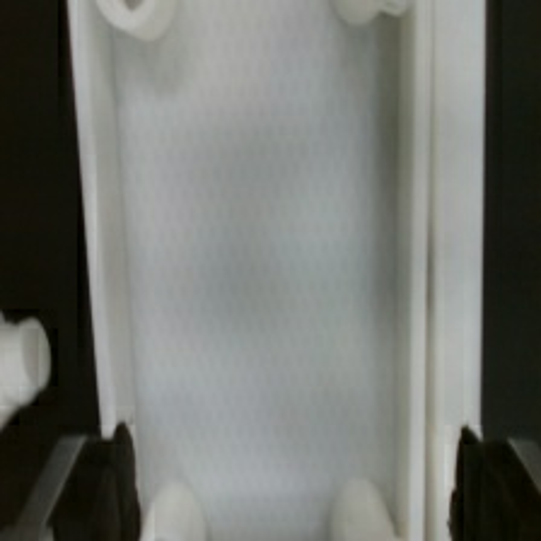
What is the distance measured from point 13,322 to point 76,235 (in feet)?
0.15

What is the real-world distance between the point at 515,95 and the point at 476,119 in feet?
0.07

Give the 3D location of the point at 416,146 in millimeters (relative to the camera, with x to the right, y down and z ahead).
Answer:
(61, -29, 164)

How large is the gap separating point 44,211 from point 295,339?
13.7cm

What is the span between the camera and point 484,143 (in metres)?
0.18

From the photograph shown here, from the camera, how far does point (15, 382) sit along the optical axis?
0.627 ft

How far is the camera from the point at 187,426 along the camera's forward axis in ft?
0.69

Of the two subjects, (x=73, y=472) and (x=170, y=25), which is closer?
(x=73, y=472)

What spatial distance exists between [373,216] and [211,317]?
0.09 m

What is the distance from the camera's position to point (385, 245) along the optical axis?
191 mm

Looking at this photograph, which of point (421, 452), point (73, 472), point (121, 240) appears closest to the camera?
point (73, 472)

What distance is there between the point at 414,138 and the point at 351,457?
0.328ft

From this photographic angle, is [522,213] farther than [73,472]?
Yes

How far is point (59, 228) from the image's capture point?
0.20 m

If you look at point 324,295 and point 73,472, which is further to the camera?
point 324,295

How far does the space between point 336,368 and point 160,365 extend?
0.10m

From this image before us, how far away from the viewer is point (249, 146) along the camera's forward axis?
191 millimetres

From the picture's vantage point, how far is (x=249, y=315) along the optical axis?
20.1 cm

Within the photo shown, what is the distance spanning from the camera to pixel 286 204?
0.19 metres

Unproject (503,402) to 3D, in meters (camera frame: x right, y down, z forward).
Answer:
(0.120, 0.040, 0.201)

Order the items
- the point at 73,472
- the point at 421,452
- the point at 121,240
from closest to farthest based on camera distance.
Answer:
1. the point at 73,472
2. the point at 421,452
3. the point at 121,240

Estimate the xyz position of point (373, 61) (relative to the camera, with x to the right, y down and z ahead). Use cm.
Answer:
(4.7, -5.5, 18.2)

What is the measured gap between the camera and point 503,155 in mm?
186
